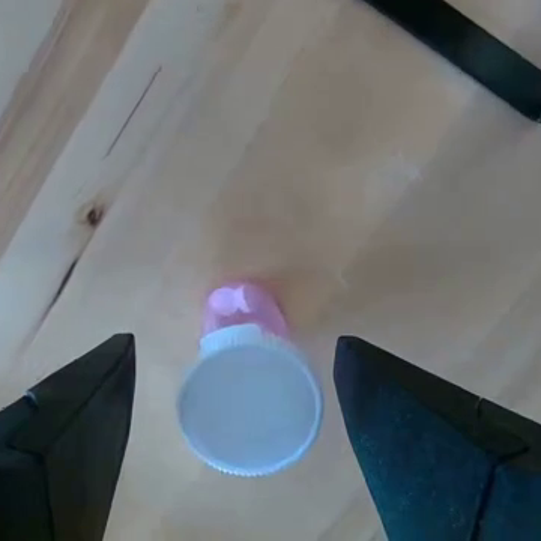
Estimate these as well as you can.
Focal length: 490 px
[INFO] claw tip to the pink medicine bottle @ (250, 406) distance: 2.2 cm
